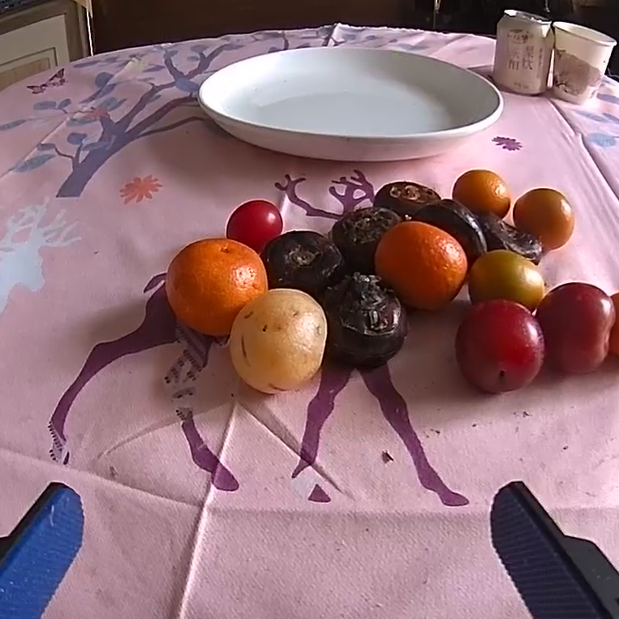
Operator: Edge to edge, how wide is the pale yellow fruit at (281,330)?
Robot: 38 millimetres
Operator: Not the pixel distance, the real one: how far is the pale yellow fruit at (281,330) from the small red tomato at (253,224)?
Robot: 92 millimetres
